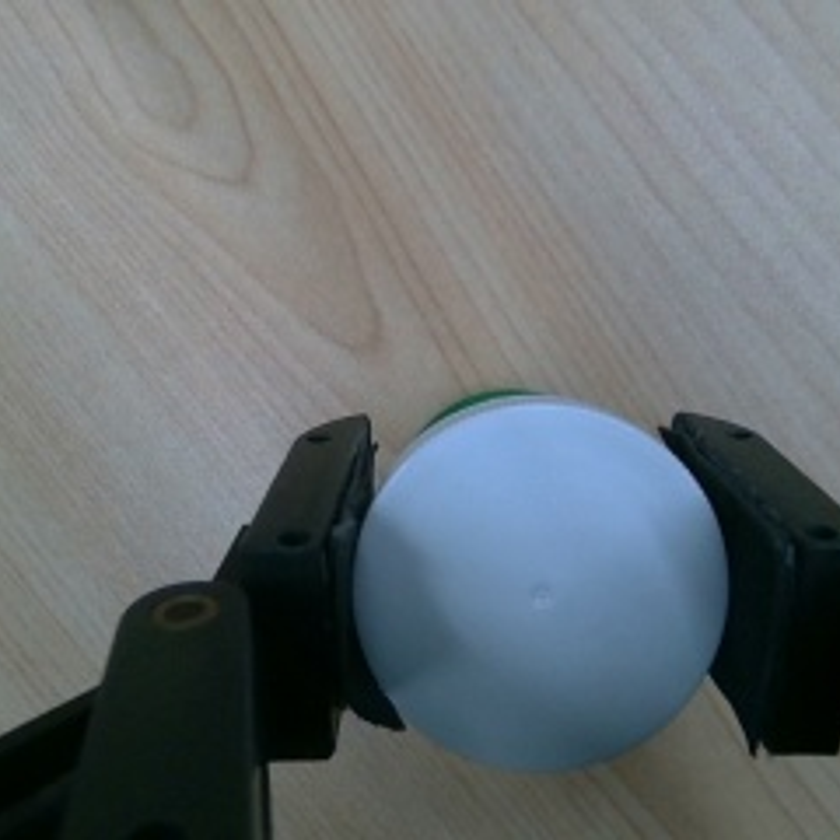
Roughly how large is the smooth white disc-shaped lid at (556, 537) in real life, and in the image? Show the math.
True size ~ 3.6 cm
Opposite edges: (482, 761), (599, 409)
Apparent size = sqrt((599 - 482)**2 + (761 - 409)**2) = 371 px
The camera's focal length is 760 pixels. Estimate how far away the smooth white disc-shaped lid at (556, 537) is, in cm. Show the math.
Distance from the camera = focal length * true size / apparent size = 760 * 3.6 / 371 = 7.4 cm
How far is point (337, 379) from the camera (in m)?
0.135
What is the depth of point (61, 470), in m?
0.136
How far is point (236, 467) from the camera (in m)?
0.136
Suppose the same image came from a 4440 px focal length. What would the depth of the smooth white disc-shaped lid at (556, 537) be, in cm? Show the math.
Distance from the camera = focal length * true size / apparent size = 4440 * 3.6 / 371 = 43.1 cm
